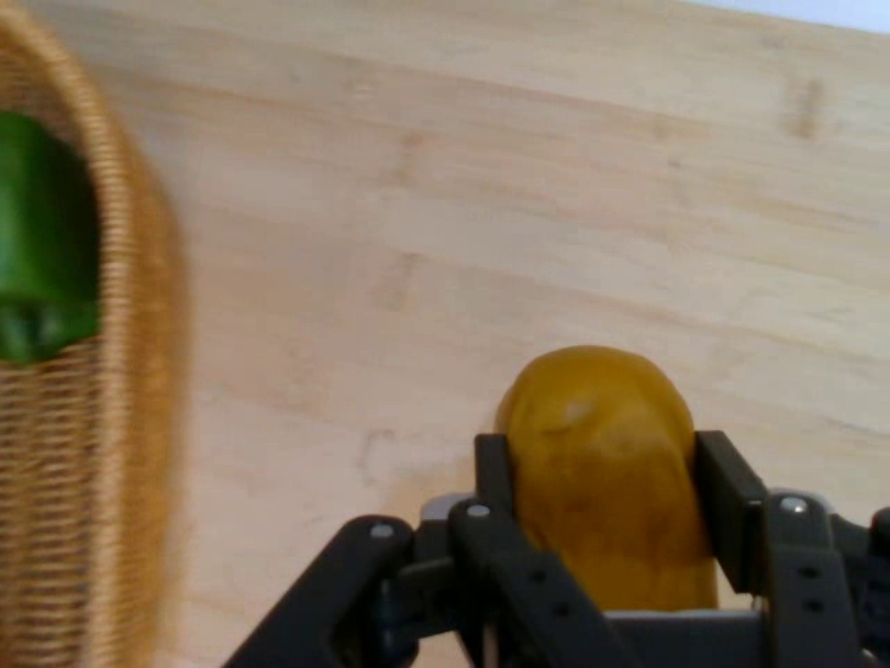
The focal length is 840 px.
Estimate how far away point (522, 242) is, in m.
0.32
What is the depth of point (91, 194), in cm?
32.1
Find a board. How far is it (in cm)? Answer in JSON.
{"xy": [488, 209], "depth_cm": 32.9}
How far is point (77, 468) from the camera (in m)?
0.33
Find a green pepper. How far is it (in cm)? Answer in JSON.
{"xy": [42, 237], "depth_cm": 29.4}
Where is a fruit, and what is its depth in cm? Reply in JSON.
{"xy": [600, 468], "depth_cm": 16.4}
